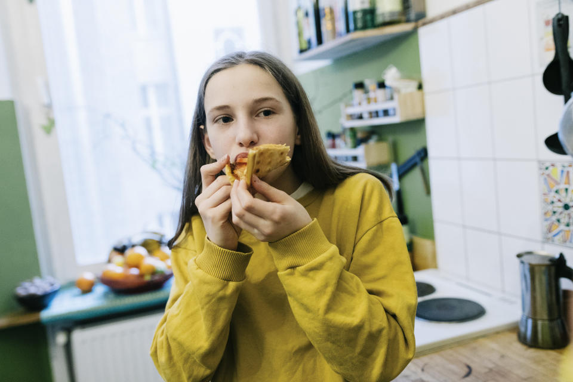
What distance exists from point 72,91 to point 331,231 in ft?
6.17

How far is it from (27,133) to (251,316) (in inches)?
72.8

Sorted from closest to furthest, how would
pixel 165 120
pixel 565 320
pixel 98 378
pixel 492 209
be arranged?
pixel 565 320 < pixel 492 209 < pixel 98 378 < pixel 165 120

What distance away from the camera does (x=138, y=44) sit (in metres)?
2.42

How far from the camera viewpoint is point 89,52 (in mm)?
2324

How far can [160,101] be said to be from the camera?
249cm

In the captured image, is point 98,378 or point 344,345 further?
point 98,378

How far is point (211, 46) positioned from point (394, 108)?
48.6 inches

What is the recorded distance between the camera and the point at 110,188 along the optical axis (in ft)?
7.91

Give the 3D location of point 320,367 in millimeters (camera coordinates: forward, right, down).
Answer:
(892, 66, 341)

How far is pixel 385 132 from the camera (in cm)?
205

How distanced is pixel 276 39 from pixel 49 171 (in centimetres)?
142

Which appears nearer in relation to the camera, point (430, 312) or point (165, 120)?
point (430, 312)

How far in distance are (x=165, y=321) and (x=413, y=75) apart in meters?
1.33

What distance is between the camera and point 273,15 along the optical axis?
8.79ft

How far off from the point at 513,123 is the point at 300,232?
945 mm

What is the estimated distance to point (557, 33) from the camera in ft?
3.65

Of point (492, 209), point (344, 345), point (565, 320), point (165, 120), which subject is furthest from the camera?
point (165, 120)

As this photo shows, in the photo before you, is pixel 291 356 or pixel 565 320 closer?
pixel 291 356

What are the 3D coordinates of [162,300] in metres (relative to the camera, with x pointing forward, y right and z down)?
(2.07, -0.56, 0.49)

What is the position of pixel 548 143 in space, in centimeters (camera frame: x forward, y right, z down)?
(119, 68, -12)

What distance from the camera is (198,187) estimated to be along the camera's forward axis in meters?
1.04

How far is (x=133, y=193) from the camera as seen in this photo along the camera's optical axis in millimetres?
2449
